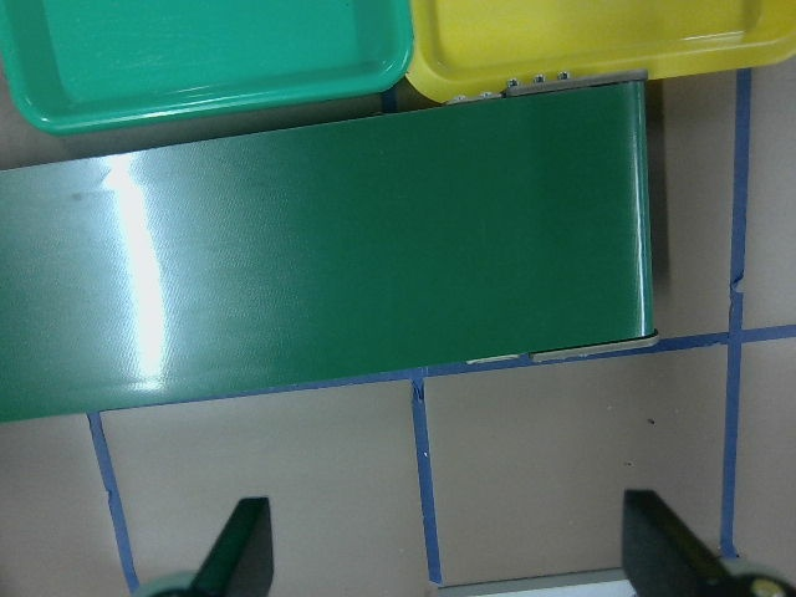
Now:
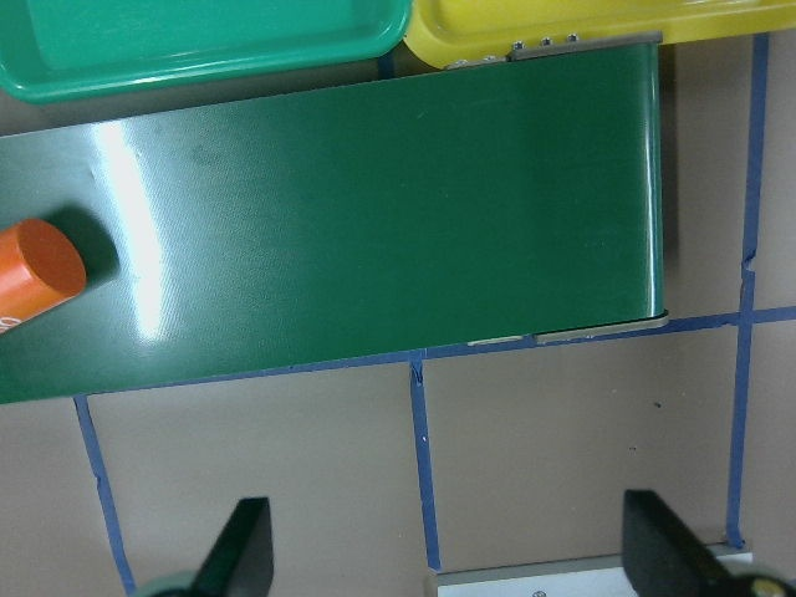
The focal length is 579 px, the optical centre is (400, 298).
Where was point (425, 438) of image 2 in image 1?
[427, 453]
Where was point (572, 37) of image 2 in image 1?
[563, 75]
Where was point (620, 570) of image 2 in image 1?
[617, 584]
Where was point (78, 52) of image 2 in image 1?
[99, 87]
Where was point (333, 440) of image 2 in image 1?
[338, 456]
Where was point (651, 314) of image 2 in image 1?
[641, 333]
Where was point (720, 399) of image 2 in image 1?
[712, 416]
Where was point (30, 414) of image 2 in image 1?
[45, 430]
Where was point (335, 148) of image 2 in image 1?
[341, 178]
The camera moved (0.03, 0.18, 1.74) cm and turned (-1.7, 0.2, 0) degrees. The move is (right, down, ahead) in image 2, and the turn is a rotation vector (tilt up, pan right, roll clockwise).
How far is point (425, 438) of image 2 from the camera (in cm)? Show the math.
Same point in image 1: (427, 453)
Lens distortion: small
With the camera's turn undone = (427, 453) rotated by (1.7, -0.2, 0) degrees = (425, 435)
Shift in y = 435 - 438 = -3 px, too small to triangulate
Estimated depth ≈ 43.3 cm
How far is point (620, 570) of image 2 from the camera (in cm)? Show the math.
Same point in image 1: (617, 584)
Lens distortion: small
With the camera's turn undone = (617, 584) rotated by (1.7, -0.2, 0) degrees = (612, 563)
Shift in x = 612 - 620 = -8 px, too small to triangulate
Estimated depth ≈ 46.2 cm
